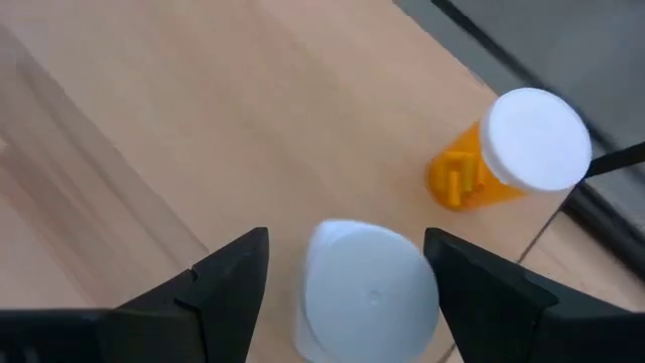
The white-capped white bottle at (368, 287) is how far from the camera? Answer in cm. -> 9.0 cm, roughly.
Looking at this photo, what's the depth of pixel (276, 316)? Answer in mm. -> Roughly 197 mm from the viewpoint.
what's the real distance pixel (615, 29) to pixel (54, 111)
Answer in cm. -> Around 132.8 cm.
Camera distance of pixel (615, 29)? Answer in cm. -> Pixel (615, 29) sits about 94.6 cm away.
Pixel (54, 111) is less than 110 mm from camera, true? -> no
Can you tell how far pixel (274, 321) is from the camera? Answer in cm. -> Somewhere near 19.7 cm.
